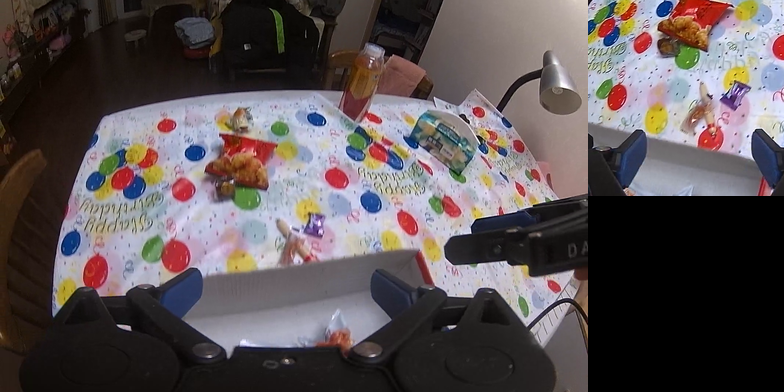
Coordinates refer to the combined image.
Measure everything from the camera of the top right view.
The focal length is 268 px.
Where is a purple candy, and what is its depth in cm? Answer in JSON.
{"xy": [735, 95], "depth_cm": 39.2}
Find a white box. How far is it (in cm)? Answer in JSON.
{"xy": [702, 172], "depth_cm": 34.9}
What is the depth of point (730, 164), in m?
0.285
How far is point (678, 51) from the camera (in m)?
0.464
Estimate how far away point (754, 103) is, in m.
0.380
